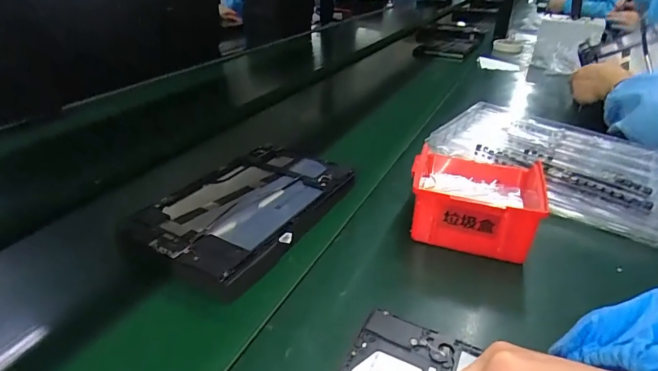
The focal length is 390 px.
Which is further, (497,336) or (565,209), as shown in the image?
(565,209)

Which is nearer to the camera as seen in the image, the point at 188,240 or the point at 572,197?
the point at 188,240

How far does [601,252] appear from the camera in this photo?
0.41 metres

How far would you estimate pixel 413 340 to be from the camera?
0.28 m

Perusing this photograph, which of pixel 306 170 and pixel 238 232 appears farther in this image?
pixel 306 170

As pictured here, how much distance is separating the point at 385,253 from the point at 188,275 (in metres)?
0.19

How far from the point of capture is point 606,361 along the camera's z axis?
21.4 cm

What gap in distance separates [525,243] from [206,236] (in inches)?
12.07

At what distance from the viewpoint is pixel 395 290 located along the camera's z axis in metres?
0.36

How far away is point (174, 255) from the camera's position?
36.3cm

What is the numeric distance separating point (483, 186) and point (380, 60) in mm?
975

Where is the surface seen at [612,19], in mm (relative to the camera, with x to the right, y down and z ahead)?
(913, -534, 1259)

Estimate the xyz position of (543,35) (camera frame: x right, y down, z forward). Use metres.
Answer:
(0.568, -0.398, 1.036)

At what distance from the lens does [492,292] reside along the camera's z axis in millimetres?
366

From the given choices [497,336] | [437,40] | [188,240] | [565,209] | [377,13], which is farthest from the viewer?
[377,13]

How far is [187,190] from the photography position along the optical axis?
465mm

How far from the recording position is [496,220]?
37.0 centimetres

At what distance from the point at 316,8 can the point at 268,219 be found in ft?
4.55

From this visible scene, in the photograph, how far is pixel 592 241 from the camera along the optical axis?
42.7 centimetres

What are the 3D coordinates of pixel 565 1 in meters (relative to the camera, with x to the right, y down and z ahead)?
(1.136, -0.880, 1.878)

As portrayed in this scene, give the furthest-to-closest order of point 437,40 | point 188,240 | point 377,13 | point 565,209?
point 377,13 → point 437,40 → point 565,209 → point 188,240

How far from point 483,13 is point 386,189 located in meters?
1.55

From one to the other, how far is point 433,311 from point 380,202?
0.16 m
